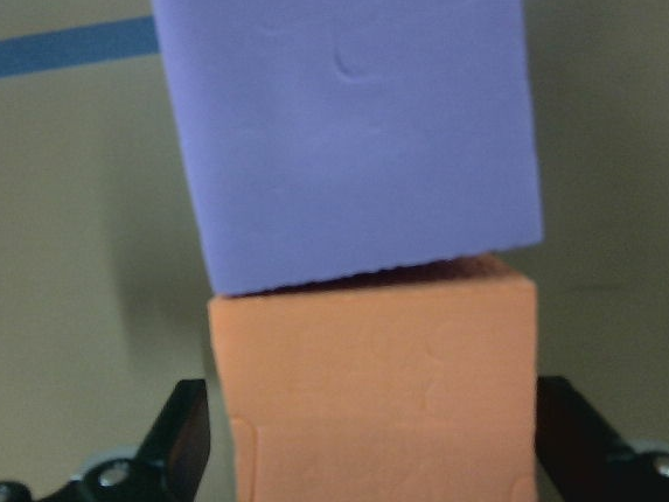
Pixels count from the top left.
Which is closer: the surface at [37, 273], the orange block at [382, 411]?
the orange block at [382, 411]
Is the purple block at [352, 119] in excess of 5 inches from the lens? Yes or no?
no
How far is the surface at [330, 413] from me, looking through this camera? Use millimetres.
102 millimetres
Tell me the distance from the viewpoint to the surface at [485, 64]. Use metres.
0.088 metres
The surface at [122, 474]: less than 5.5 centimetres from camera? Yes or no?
no
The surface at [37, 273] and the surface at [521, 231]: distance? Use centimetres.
14.1 centimetres
